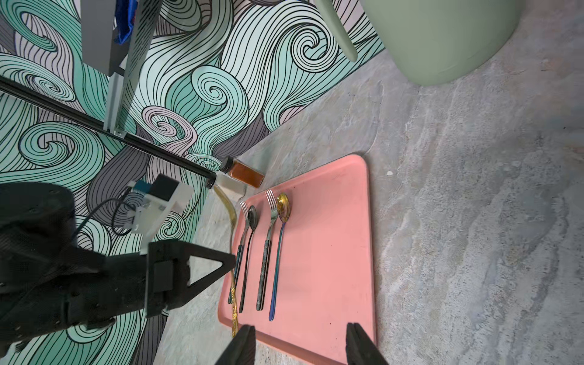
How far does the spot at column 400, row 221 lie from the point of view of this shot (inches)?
9.6 in
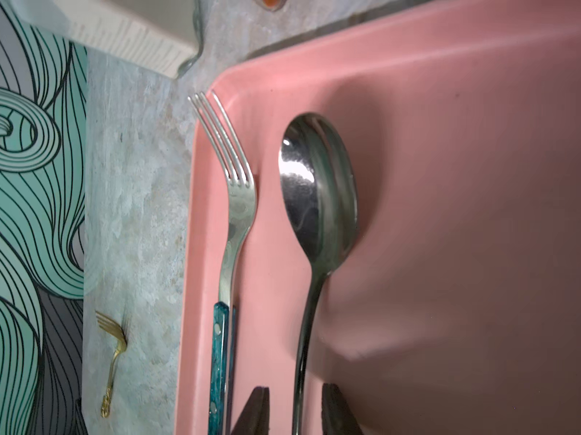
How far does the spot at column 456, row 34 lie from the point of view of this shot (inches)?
2.5 in
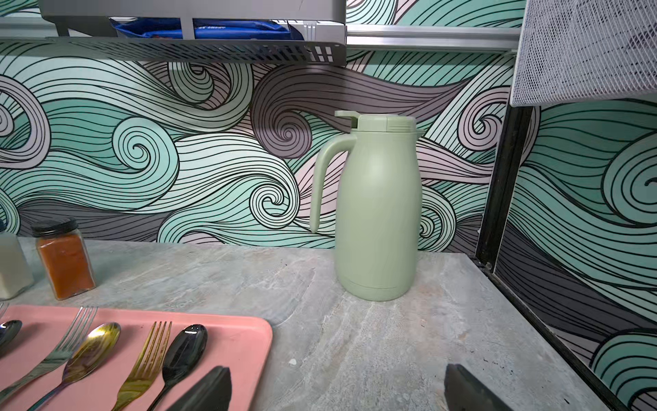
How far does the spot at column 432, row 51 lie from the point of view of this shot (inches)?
16.7 in
